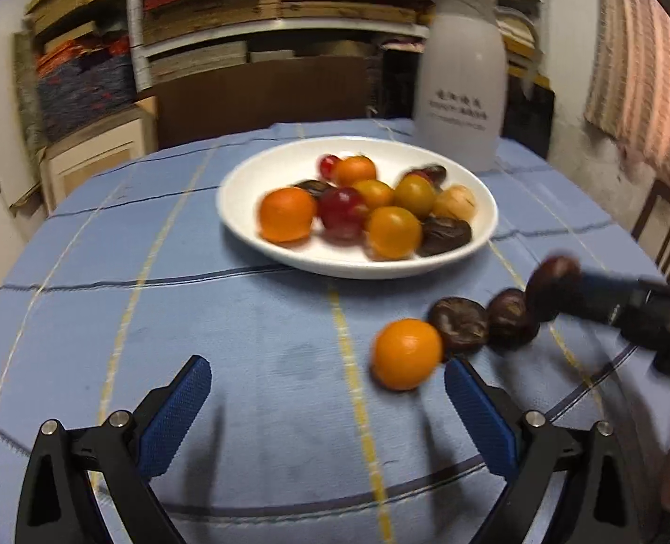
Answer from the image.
Between pixel column 302, row 144 and the tall white jug near column 463, row 87, what's the distance (cm)?

~22.9 cm.

Between pixel column 451, row 330 and pixel column 430, row 62, which is at greater depth?

Pixel column 430, row 62.

Camera-to-pixel column 121, row 116 range (cm)?

~75.8 cm.

Distance between pixel column 346, row 68 and pixel column 184, row 142 please
(Unit: cm)

~69.0 cm.

Find the distance between the tall white jug near column 463, row 87 and the camera. (Unit: cm)

~29.6 cm.

How far away from the viewer does pixel column 184, row 142 sit (cm)?

~92.6 cm.

What's the camera depth reading for pixel column 494, row 343 (cm)?

~16.5 cm.

